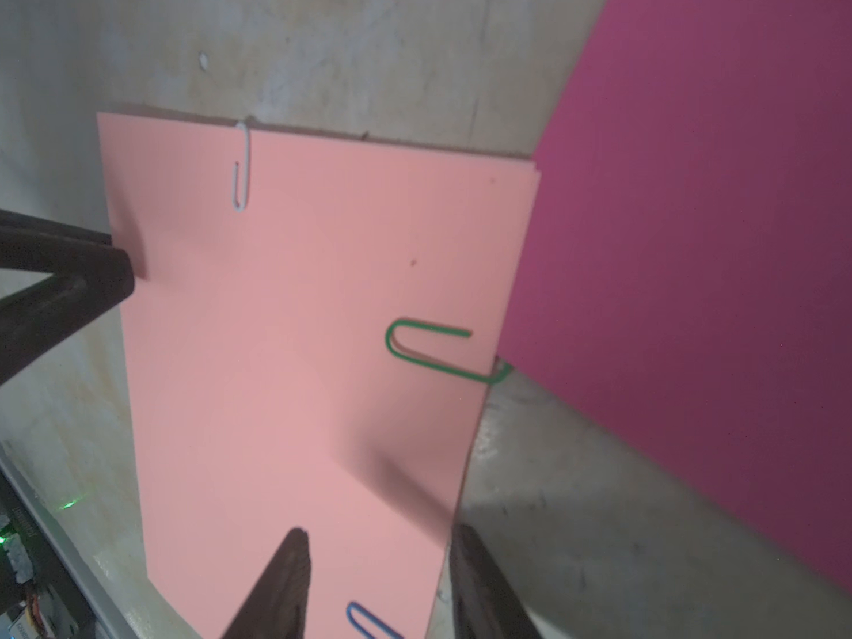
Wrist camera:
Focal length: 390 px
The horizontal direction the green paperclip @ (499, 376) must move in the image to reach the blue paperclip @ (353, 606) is left.
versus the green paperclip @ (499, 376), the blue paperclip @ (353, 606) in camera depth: farther
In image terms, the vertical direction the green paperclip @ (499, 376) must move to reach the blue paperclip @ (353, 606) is down.
